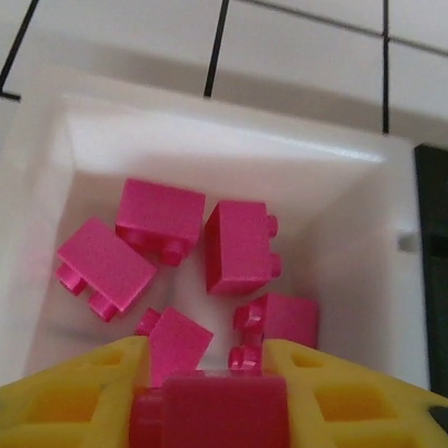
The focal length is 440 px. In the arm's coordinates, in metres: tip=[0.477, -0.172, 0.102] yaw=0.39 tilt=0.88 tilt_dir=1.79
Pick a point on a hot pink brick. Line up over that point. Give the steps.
Hot pink brick: pixel (216, 421)
Where the gripper would land: (203, 361)
Offset right in the picture ≈ -0.005 m (measured in the arm's xy plane; from this camera angle, the point appears right of the landing spot)
Offset up in the picture ≈ -0.010 m
Picture right, in the arm's axes = (cos(yaw), sin(yaw)) = (cos(0.39), sin(0.39)) = (0.925, 0.380)
Picture up, in the arm's axes = (-sin(yaw), cos(yaw)) = (-0.380, 0.925)
Move = offset right * picture right + offset up * picture up = -0.005 * (0.925, 0.380) + (-0.010) * (-0.380, 0.925) = (-0.001, -0.011) m
New position = tip + move = (0.477, -0.172) + (-0.001, -0.011) = (0.476, -0.183) m
Distance to move = sqrt((-0.001)^2 + (-0.011)^2) = 0.011 m
Lined up already (within 0.02 m)? 0.011 < 0.02, so yes
